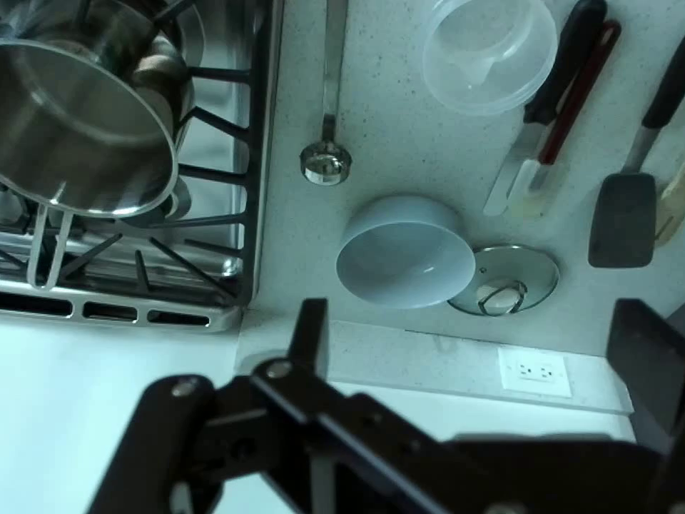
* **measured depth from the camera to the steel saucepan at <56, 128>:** 51 cm
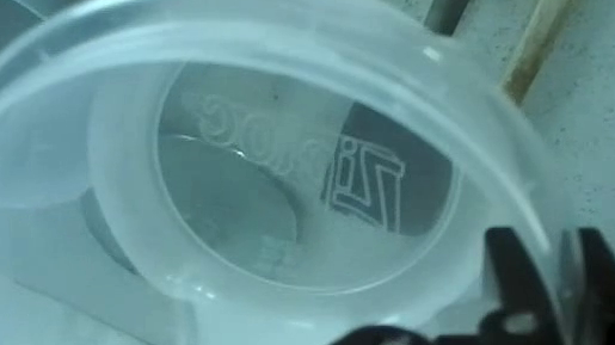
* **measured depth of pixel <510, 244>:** 16 cm
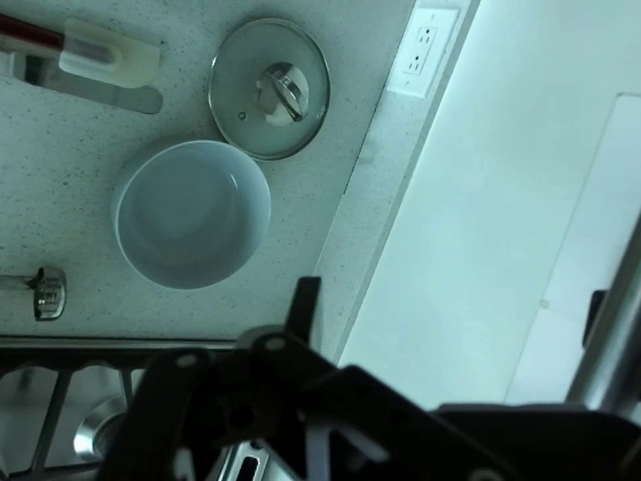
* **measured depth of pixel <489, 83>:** 61 cm
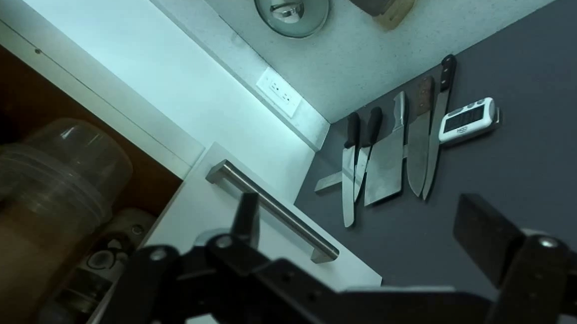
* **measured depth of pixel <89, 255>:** 43 cm
